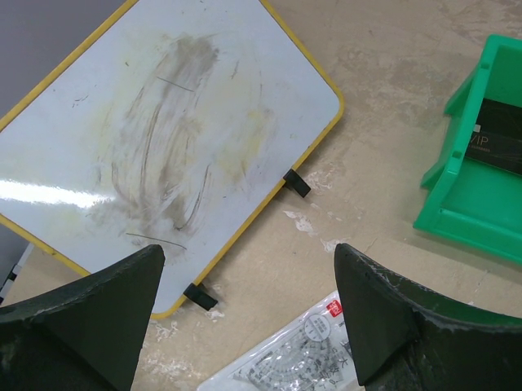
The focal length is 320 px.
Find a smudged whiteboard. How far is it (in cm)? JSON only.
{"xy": [169, 132], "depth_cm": 28.5}
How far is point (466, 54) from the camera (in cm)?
36.7
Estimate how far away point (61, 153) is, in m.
0.258
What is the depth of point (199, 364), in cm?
31.4
